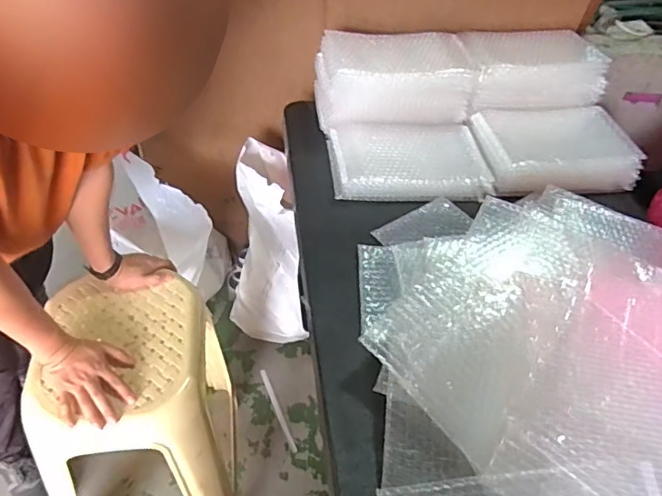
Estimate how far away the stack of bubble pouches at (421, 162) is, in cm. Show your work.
Endpoints: (329, 161), (485, 161)
Real span ~ 31.3 cm
Apparent span = 485 - 329 = 156 px
Focal length ~ 530 px
Depth = focal length * real span / apparent span = 530 * 31.3 / 156 = 106.3 cm
